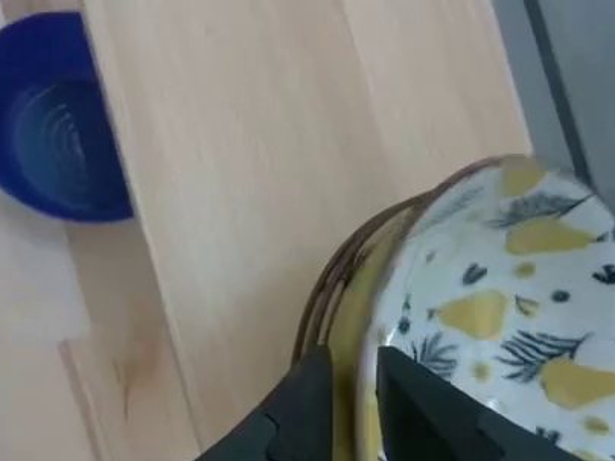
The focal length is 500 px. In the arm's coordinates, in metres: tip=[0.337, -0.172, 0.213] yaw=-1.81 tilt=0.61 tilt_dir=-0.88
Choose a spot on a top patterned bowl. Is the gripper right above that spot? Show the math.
Top patterned bowl: pixel (512, 305)
Going straight down, the gripper lands at: (257, 351)
Error right in the picture ≈ 0.070 m
Error up in the picture ≈ 0.015 m
Picture right, in the arm's axes = (cos(yaw), sin(yaw)) = (cos(-1.81), sin(-1.81)) = (-0.237, -0.972)
Picture up, in the arm's axes = (-sin(yaw), cos(yaw)) = (0.972, -0.237)
Move = error right · picture right + error up · picture up = 0.070 · (-0.237, -0.972) + 0.015 · (0.972, -0.237) = (-0.002, -0.072) m
Target = tip + move = (0.337, -0.172) + (-0.002, -0.072) = (0.335, -0.244) m
Length of the move = √((-0.002)² + (-0.072)²) = 0.072 m
Lined up (within 0.02 m)? 0.072 ≥ 0.02, so no
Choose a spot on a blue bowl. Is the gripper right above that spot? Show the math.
Blue bowl: pixel (32, 104)
Going straight down, the gripper lands at: (257, 351)
Error right in the picture ≈ -0.095 m
Error up in the picture ≈ 0.139 m
Picture right, in the arm's axes = (cos(yaw), sin(yaw)) = (cos(-1.81), sin(-1.81)) = (-0.237, -0.972)
Picture up, in the arm's axes = (-sin(yaw), cos(yaw)) = (0.972, -0.237)
Move = error right · picture right + error up · picture up = -0.095 · (-0.237, -0.972) + 0.139 · (0.972, -0.237) = (0.158, 0.059) m
Target = tip + move = (0.337, -0.172) + (0.158, 0.059) = (0.495, -0.113) m
Length of the move = √(0.158² + 0.059²) = 0.169 m
Lined up (within 0.02 m)? 0.169 ≥ 0.02, so no
